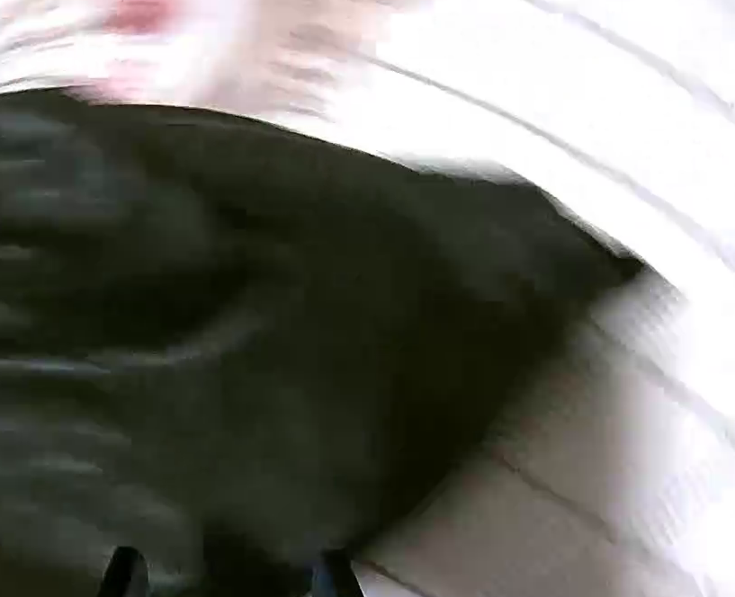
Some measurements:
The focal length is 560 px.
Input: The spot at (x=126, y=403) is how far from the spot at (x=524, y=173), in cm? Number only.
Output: 14.8
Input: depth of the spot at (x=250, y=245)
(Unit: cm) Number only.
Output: 17.1
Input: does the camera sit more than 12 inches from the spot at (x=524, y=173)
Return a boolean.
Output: False
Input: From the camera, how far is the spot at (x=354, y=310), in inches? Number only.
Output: 6.6
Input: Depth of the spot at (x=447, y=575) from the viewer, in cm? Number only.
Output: 16.0
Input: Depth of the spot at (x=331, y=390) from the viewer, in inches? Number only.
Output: 6.5
